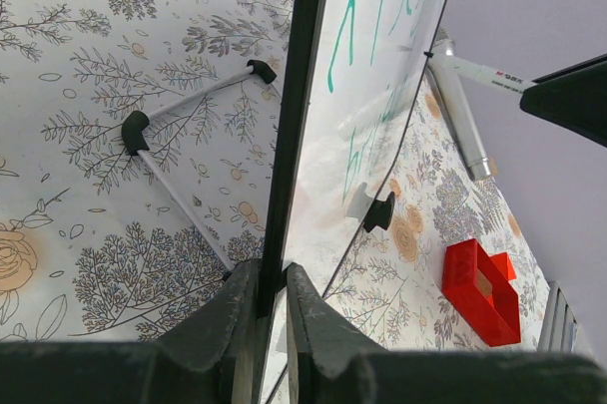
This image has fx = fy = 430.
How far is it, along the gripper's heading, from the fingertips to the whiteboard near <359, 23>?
Approx. 40 mm.
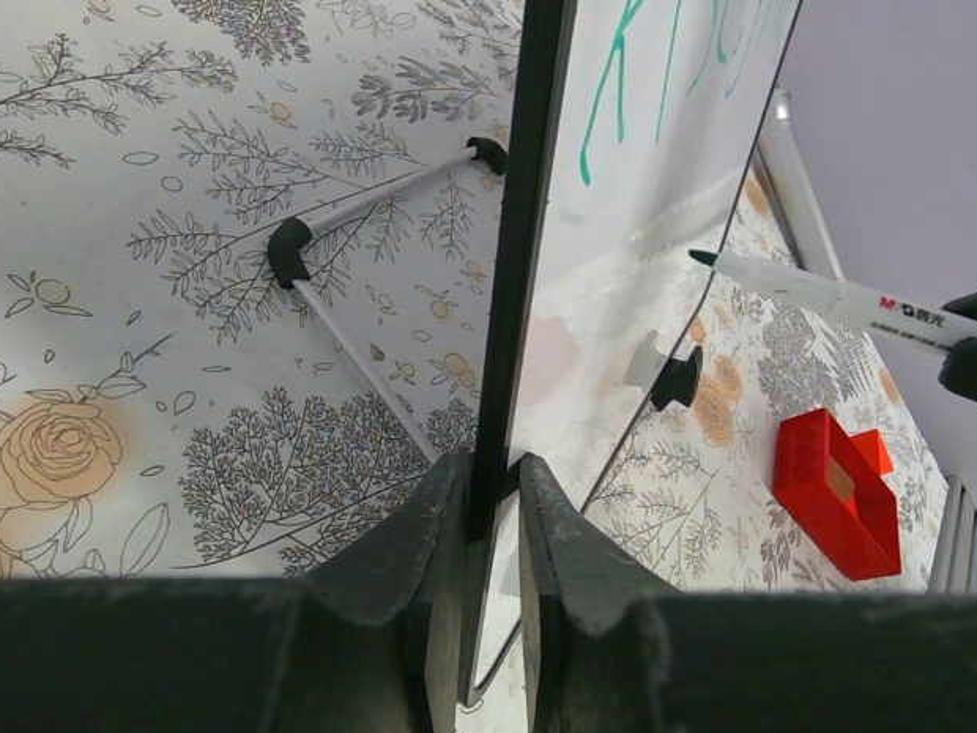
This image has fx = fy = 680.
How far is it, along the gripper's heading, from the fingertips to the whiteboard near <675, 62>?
Approx. 59 mm.
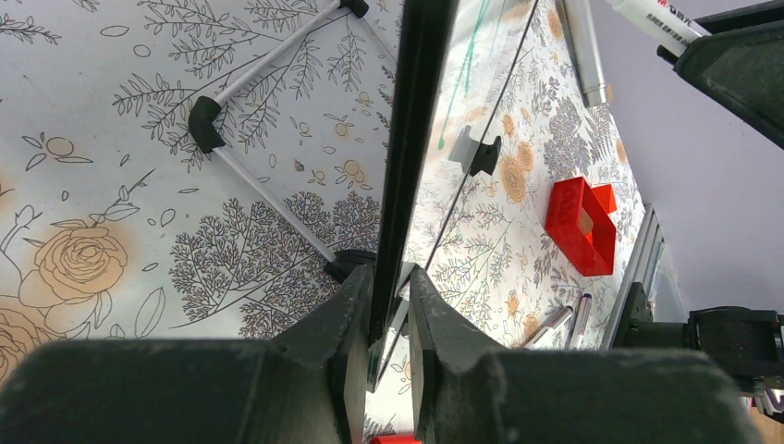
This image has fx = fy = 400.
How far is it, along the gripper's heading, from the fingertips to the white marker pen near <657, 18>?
Approx. 57 mm.
